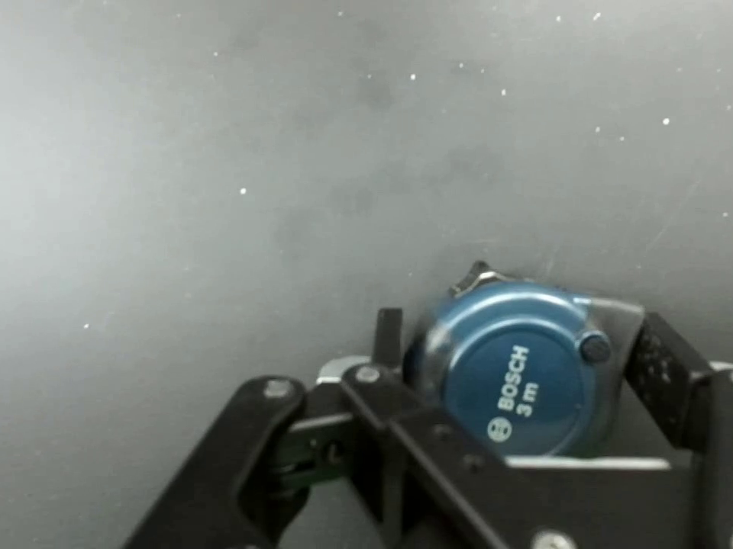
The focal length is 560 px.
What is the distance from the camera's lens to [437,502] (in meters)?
0.083

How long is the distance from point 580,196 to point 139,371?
15.5 centimetres

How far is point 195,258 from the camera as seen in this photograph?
7.38 inches

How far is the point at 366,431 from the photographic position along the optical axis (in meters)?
0.109

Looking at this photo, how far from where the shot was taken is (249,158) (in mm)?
184

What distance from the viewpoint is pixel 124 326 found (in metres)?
0.191

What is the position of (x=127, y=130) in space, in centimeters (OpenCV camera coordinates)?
(-7.6, -4.6, 18.6)

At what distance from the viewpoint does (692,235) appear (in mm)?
174

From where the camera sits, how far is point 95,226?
0.189 metres

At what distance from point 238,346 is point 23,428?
0.077m

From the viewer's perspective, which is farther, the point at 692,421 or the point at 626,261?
the point at 626,261

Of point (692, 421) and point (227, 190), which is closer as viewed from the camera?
point (692, 421)

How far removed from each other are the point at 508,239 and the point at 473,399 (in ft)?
0.191

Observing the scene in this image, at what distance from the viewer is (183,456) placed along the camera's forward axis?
193mm

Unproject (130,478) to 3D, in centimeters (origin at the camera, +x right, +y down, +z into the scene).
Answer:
(-7.8, 6.8, 19.5)

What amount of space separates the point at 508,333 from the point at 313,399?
0.055 meters
